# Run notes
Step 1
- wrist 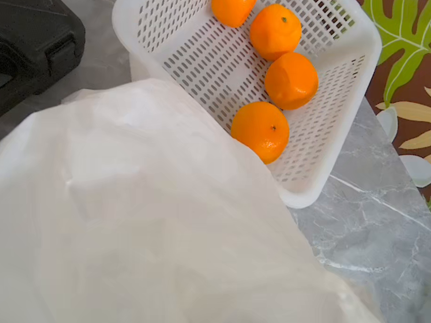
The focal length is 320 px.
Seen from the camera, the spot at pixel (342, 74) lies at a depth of 48.2 centimetres.
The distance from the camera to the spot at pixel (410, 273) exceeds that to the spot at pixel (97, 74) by 14.8 centimetres.
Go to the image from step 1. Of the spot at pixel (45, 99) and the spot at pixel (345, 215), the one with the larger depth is the spot at pixel (345, 215).
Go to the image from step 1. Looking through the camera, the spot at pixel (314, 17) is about 51.3 centimetres away.
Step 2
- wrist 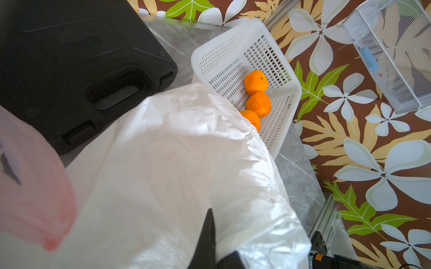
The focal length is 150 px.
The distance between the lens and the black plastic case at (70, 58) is 20.3 centimetres.
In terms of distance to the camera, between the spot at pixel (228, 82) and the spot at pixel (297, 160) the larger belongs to the spot at pixel (297, 160).
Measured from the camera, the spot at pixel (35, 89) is 17.7 centimetres away.
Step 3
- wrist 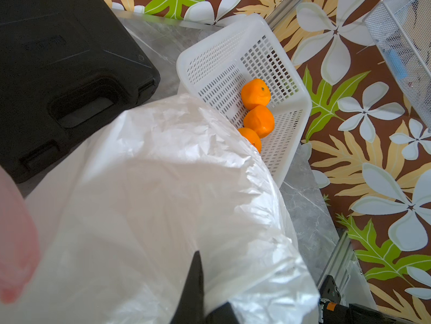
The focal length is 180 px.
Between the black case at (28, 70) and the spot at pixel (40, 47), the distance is 3.1 centimetres.
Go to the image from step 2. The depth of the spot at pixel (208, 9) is 45.7 centimetres.
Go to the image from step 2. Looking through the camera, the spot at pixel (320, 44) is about 54.8 centimetres away.
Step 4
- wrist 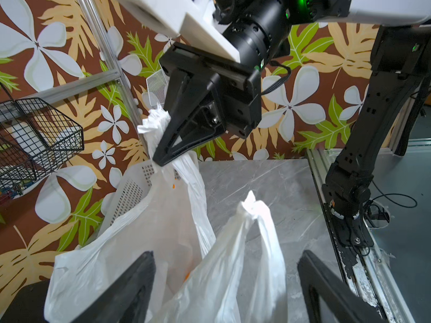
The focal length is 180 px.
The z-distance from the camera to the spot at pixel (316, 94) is 60.5 centimetres.
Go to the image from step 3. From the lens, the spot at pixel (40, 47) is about 19.1 centimetres away.
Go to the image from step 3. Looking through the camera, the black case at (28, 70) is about 18.0 centimetres away.
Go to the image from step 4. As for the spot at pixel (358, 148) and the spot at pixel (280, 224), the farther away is the spot at pixel (280, 224).
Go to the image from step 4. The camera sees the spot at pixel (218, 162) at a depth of 79.5 centimetres.
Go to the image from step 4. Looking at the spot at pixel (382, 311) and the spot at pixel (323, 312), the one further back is the spot at pixel (382, 311).
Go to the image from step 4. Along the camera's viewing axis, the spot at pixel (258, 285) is 8.5 centimetres out.
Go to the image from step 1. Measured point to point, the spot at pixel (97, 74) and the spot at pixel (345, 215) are 39.6 centimetres apart.
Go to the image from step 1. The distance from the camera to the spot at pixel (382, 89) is 65.0 centimetres.
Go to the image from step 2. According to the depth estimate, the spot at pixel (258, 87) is 45.9 centimetres from the camera.
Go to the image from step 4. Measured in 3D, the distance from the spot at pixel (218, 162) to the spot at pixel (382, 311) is 61.6 centimetres.
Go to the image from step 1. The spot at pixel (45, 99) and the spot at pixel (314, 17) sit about 41.3 centimetres from each other.
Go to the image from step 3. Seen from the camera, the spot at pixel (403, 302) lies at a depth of 61.7 centimetres.
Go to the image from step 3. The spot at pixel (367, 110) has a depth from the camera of 54.9 centimetres.
